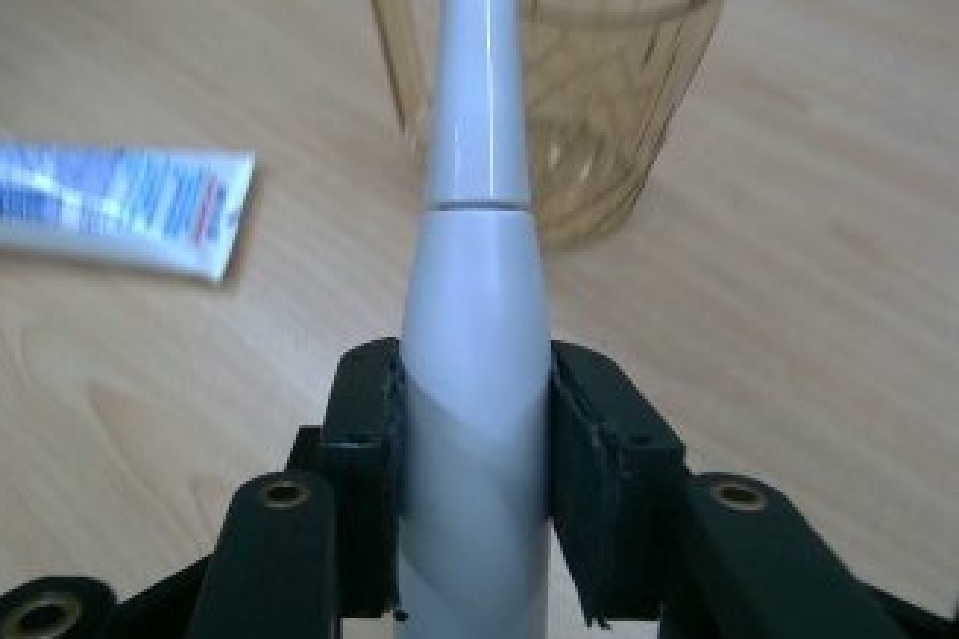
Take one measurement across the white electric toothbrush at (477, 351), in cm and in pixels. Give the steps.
True span ≈ 2.2 cm
Edges: (403, 351), (550, 352)
Span in pixels = √((550 − 403)² + (352 − 351)²) = 147 px
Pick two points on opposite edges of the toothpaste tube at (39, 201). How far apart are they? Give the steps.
True span ≈ 4.2 cm
Edges: (37, 250), (42, 144)
Span in pixels = √((42 − 37)² + (250 − 144)²) = 106 px
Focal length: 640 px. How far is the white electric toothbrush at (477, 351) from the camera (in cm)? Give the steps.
Depth = focal length × true span ÷ span in pixels = 640 × 2.2 ÷ 147 = 9.6 cm
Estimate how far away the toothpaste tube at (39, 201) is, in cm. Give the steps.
Depth = focal length × true span ÷ span in pixels = 640 × 4.2 ÷ 106 = 25.4 cm
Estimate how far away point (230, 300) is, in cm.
24.6
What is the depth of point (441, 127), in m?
0.096
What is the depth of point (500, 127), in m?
0.094
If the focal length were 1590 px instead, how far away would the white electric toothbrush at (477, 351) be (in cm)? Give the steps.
Depth = focal length × true span ÷ span in pixels = 1590 × 2.2 ÷ 147 = 23.8 cm
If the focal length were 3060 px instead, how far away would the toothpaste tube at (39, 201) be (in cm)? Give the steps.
Depth = focal length × true span ÷ span in pixels = 3060 × 4.2 ÷ 106 = 121.2 cm
